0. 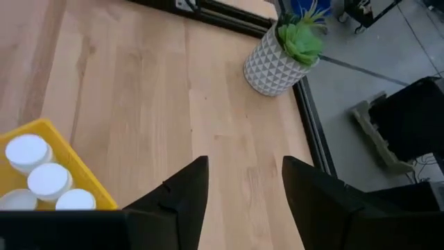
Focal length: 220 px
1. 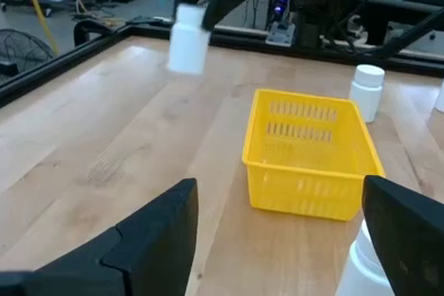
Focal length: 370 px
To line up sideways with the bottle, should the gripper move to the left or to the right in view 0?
Left.
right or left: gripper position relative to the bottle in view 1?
Left.
